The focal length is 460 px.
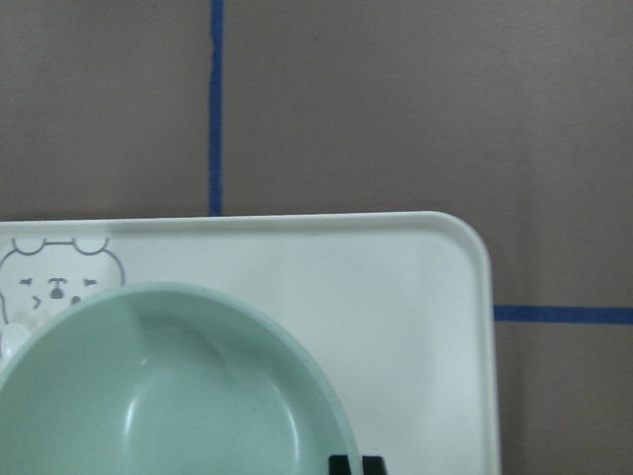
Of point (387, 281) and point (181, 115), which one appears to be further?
point (181, 115)

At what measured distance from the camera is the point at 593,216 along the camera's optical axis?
0.884ft

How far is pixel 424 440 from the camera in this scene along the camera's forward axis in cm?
27.5

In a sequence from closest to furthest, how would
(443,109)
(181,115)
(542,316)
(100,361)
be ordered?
(100,361) < (542,316) < (443,109) < (181,115)

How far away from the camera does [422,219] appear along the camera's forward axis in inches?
11.25

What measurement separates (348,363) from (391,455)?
2.34 inches

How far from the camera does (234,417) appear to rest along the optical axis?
22.0cm

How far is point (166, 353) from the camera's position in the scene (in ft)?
0.725

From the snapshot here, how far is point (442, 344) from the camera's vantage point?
27.8 cm

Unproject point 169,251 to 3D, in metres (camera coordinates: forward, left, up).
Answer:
(0.323, 0.105, -0.011)

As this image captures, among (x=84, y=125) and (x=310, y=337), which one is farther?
(x=84, y=125)

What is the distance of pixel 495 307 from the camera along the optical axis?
27.6 centimetres

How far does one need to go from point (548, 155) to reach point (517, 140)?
0.020 metres

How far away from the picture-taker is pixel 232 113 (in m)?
0.325

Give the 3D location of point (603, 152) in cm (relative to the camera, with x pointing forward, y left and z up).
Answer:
(27.1, -17.0, 4.9)

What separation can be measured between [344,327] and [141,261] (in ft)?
0.499

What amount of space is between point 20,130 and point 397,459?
37.2 cm

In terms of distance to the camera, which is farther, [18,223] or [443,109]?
[18,223]

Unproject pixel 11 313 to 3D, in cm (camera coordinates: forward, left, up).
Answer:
(34.6, 23.3, -5.9)

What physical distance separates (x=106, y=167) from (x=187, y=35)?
116 millimetres

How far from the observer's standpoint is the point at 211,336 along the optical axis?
0.748 ft

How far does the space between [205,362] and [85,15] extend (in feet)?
1.004

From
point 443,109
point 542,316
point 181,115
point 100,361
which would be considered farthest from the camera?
point 181,115
